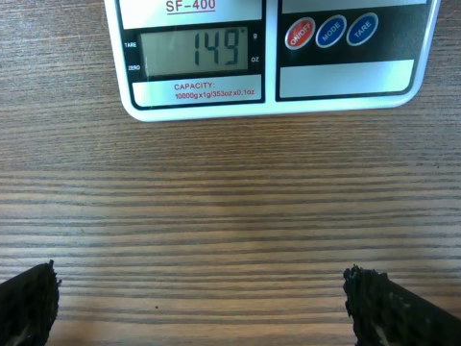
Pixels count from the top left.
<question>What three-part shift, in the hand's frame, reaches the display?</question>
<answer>Left: 0.1 inches, up: 2.3 inches, forward: 3.5 inches</answer>
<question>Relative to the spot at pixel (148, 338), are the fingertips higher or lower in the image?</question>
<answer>Higher</answer>
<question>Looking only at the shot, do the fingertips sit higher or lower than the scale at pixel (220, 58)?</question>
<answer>Lower</answer>
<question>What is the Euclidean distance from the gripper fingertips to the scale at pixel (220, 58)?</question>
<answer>4.2 inches</answer>
